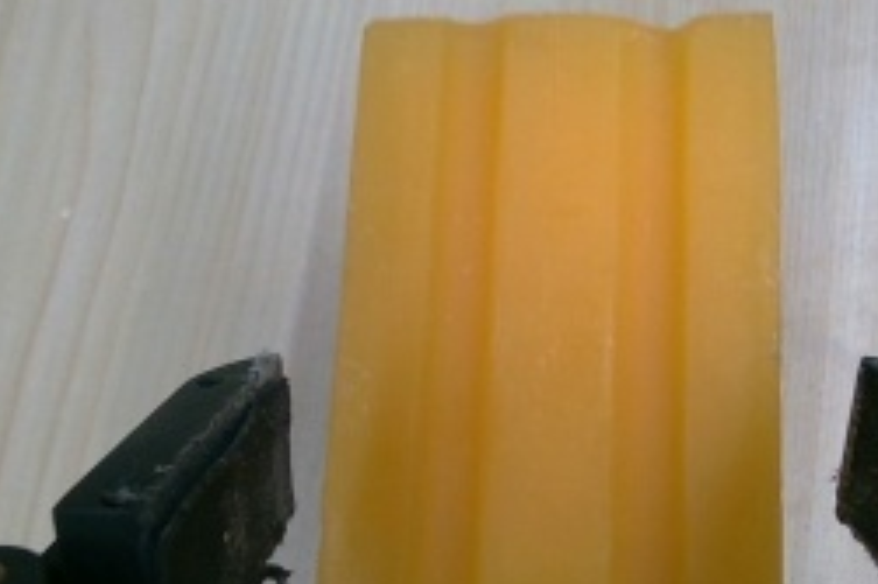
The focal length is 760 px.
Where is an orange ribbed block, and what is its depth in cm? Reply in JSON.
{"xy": [554, 540], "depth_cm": 11.5}
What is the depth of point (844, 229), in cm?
20.5
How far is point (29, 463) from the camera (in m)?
0.219
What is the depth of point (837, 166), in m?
0.208
